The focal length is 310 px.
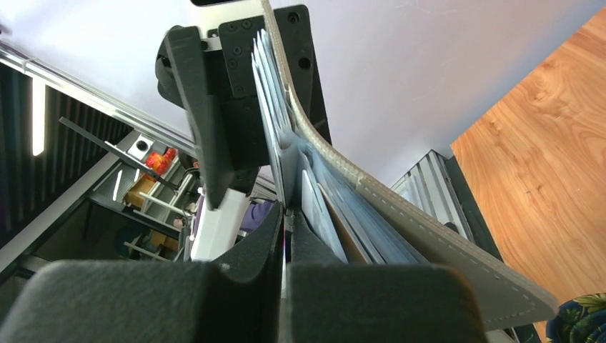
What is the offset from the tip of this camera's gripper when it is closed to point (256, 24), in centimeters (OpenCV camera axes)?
(-2.2, -11.2, 4.7)

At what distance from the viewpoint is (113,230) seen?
4.20 metres

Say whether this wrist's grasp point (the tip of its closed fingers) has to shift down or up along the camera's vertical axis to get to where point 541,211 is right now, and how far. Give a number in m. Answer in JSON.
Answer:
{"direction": "down", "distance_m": 0.035}

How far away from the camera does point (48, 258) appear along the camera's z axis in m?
3.66

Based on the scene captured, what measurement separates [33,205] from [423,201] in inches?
168.37

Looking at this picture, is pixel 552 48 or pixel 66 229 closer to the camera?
pixel 552 48

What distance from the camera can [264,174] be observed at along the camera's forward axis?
76.4 cm

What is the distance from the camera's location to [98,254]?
161.05 inches

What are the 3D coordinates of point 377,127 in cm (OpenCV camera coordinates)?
(16.8, -9.1, 66.6)

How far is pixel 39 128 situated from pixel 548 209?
3831 millimetres

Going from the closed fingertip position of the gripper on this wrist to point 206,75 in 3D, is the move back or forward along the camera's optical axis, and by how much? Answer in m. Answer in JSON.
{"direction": "forward", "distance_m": 0.037}

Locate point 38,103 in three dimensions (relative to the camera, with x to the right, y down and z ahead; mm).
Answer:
(-2393, -601, 2789)

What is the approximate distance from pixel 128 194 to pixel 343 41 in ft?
14.24

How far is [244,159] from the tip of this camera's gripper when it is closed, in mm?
84

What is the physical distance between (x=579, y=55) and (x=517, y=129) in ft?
0.43

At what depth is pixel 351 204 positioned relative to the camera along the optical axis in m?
0.11

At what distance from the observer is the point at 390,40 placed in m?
0.56

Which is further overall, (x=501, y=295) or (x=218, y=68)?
(x=218, y=68)

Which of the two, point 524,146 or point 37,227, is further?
point 37,227

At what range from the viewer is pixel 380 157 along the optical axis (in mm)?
713

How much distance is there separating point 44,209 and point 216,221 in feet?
14.45

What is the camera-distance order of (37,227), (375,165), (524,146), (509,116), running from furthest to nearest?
(37,227) > (375,165) > (509,116) > (524,146)

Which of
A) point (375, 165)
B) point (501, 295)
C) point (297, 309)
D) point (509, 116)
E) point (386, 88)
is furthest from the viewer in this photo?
point (375, 165)

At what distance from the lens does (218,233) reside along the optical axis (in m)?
0.37

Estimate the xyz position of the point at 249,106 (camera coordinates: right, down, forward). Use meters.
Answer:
(-0.035, -0.043, 0.210)

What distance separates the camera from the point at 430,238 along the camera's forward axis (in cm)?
9.6

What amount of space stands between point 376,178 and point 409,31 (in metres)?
0.34
